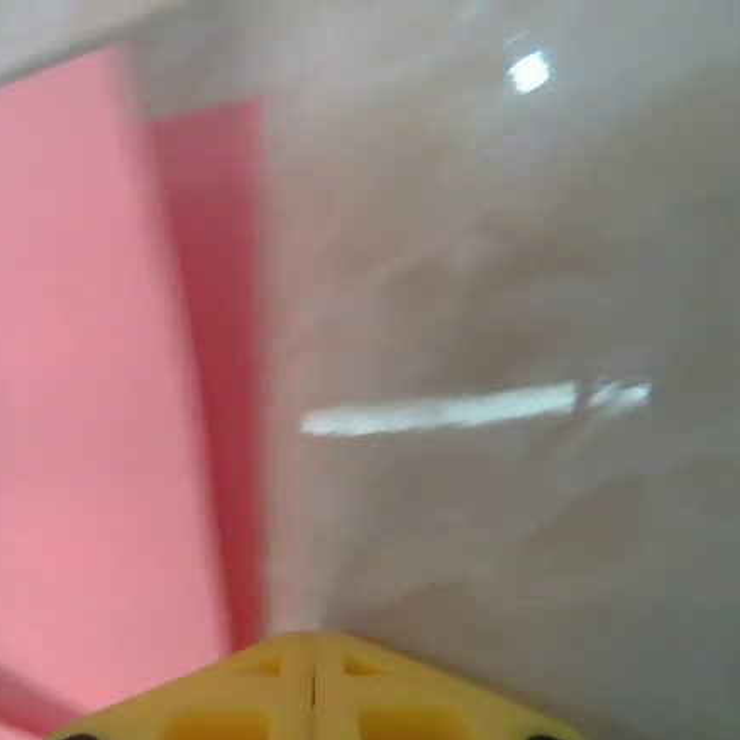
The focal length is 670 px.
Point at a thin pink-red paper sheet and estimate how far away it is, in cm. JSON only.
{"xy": [36, 300], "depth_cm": 12.0}
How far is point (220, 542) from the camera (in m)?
0.103
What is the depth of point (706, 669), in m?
0.071
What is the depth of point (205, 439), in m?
0.103
